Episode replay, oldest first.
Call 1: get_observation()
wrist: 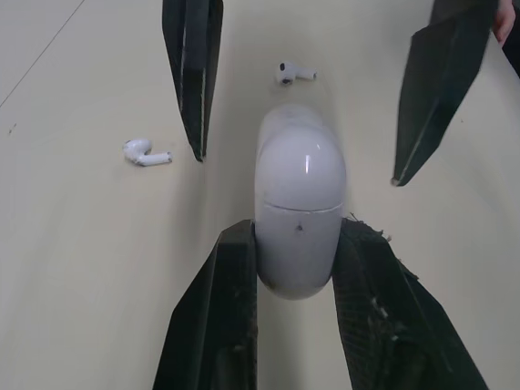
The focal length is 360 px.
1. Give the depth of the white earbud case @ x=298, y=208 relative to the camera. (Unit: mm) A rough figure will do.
74
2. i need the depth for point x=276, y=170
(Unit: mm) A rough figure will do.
75
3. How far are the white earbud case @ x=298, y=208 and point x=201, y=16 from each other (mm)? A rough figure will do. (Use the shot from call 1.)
62
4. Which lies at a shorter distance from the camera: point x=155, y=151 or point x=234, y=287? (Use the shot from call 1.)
point x=234, y=287
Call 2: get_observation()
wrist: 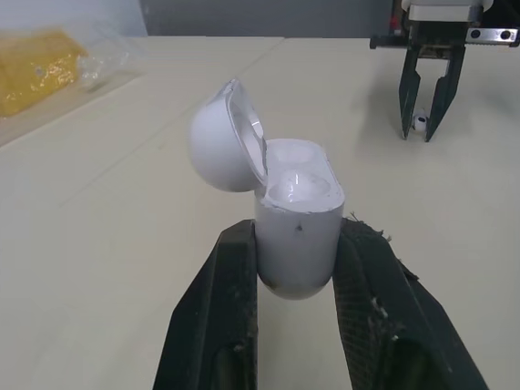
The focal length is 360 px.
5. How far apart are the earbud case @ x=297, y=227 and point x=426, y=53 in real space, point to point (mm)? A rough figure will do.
273
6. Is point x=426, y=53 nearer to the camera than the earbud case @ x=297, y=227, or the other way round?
earbud case @ x=297, y=227
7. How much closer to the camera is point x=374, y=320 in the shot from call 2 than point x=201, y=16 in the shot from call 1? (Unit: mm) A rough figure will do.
36
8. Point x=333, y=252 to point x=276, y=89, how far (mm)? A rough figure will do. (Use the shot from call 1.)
201
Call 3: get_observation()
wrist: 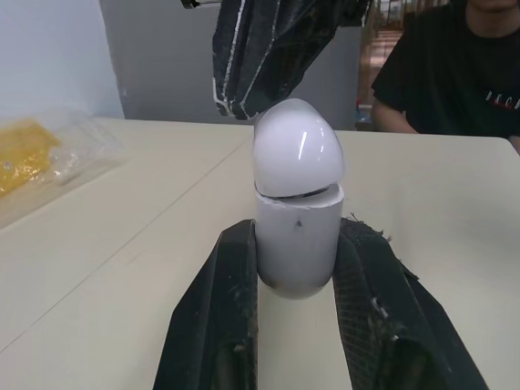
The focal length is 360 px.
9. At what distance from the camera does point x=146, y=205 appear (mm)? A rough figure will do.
408
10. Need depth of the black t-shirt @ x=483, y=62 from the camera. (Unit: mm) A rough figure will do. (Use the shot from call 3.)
802
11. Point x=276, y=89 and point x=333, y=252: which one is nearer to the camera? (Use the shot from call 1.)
point x=333, y=252
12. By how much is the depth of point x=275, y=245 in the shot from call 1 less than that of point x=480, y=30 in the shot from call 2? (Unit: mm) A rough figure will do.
188
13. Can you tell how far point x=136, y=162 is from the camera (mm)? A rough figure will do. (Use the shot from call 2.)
324
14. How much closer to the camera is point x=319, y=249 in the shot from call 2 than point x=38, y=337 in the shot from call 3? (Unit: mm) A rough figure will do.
159
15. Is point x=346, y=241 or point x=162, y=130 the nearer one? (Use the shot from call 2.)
point x=346, y=241
